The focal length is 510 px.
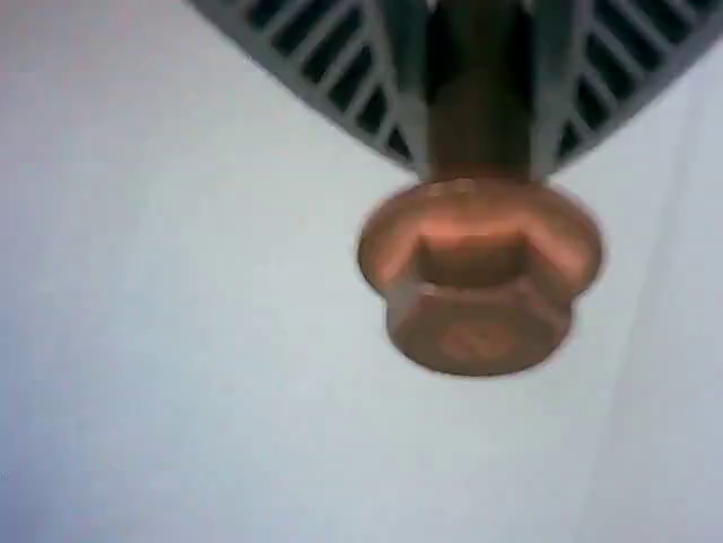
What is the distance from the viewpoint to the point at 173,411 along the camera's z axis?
30.6 centimetres

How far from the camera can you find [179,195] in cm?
32.9

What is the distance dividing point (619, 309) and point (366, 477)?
156mm

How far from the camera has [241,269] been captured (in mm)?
310

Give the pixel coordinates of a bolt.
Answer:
(480, 283)

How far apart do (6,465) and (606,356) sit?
1.205 feet

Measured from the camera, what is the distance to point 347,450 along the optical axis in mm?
277

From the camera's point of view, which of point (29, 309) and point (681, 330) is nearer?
point (681, 330)

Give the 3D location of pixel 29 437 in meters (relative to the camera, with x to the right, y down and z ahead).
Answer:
(-0.212, 0.106, 0.327)

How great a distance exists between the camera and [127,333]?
0.32 m

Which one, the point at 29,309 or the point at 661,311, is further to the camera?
the point at 29,309

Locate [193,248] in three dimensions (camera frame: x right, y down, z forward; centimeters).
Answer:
(-10.5, -1.5, 32.0)

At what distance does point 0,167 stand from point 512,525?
1.334ft

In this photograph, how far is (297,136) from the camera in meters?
0.32

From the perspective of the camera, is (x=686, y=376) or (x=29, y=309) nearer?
(x=686, y=376)

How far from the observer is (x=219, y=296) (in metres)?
0.31

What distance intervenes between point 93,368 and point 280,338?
0.418 feet

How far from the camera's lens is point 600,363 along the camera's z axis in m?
0.25
